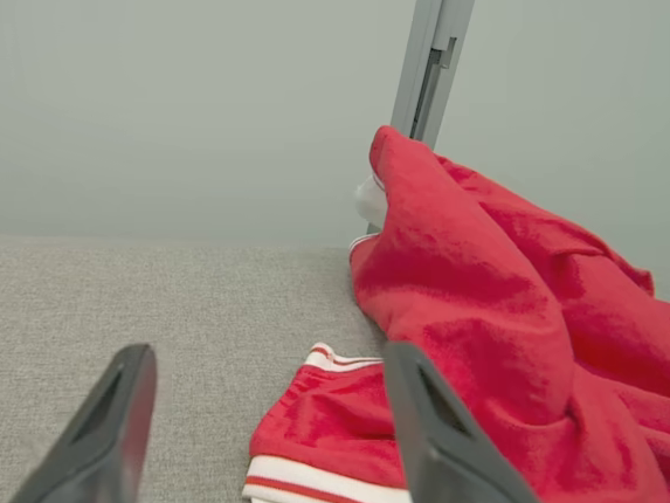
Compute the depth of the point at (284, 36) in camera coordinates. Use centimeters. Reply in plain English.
From where the picture was taken, the point at (284, 36) is about 66.7 cm away.
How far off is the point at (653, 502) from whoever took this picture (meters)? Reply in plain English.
The depth of the point at (653, 502) is 0.219 m.
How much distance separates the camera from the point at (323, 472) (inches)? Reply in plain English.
The camera sees the point at (323, 472) at a depth of 8.6 in.
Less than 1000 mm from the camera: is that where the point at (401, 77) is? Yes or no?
yes
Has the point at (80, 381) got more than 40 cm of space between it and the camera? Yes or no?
no
